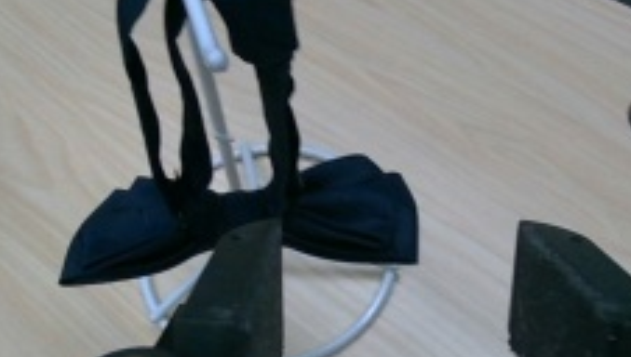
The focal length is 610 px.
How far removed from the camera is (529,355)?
3.65 inches

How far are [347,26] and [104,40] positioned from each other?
16.8cm

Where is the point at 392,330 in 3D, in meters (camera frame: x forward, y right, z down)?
(0.295, 0.038, 0.076)

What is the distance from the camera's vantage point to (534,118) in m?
0.372

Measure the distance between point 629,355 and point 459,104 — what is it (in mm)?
325

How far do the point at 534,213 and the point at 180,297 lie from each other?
0.640 feet

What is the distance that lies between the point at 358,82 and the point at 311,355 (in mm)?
187

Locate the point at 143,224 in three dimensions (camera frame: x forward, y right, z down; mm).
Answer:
(192, -53, 15)

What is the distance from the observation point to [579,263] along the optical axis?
0.083 meters

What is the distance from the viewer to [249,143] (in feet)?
1.220

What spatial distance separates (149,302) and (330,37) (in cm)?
22.0

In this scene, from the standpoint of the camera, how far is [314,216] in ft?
0.597

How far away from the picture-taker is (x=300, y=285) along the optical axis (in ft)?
1.026

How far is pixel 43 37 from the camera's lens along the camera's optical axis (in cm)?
44.0

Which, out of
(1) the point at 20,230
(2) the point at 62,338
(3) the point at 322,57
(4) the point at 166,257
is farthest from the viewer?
(3) the point at 322,57

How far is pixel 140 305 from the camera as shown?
311 millimetres

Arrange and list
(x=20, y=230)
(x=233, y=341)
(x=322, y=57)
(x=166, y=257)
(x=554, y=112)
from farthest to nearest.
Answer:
(x=322, y=57)
(x=554, y=112)
(x=20, y=230)
(x=166, y=257)
(x=233, y=341)

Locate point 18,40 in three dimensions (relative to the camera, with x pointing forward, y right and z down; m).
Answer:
(0.440, -0.206, -0.095)

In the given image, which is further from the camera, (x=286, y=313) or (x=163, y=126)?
(x=163, y=126)

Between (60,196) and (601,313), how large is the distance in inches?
13.32

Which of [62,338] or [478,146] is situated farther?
[478,146]

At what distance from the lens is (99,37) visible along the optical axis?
0.437m

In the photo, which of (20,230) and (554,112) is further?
(554,112)
